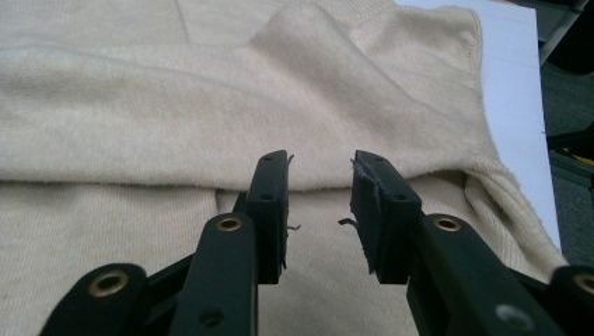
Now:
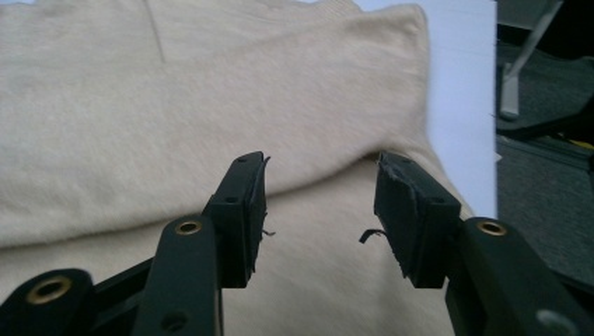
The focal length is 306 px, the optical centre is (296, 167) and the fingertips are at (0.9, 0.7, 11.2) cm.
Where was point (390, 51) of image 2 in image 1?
[444, 59]
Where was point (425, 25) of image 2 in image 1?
[480, 35]
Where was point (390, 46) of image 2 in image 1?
[442, 53]
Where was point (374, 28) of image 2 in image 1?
[428, 29]
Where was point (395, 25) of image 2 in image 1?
[451, 30]
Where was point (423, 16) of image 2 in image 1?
[479, 24]
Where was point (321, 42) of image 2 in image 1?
[368, 39]
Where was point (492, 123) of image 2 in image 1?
[545, 142]
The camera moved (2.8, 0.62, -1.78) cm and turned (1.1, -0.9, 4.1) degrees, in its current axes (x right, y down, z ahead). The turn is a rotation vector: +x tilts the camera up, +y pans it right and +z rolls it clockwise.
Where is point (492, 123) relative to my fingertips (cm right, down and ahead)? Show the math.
Same point in image 1: (545, 142)
Lens distortion: small
Without the rotation = (545, 142) rotated by (-1.1, 0.9, -4.1) degrees = (550, 130)
Shift in x = 550 - 492 = 58 px
Pixels from centre = 550 - 296 = 254 px
Depth = (focal length × move right - pixels from centre × move ahead) / shift = (306 × 2.8 - 254 × (-1.78)) / 58 = (856.8 - (-452.12)) / 58 = 1308.92 / 58 = 22.6 cm
Right of the camera = (x - centre x) × depth / focal length = (492 - 296) × 22.6 / 306 = 14.5 cm
Down from the camera = (y - centre y) × depth / focal length = (123 - 167) × 22.6 / 306 = -3.2 cm
From the fingertips = (right, down, depth) - fingertips = (14.5, -3.2, 22.6) - (0.9, 0.7, 11.2) = (13.6, -3.9, 11.4) cm
If I closed now, would that point be between the fingertips? no
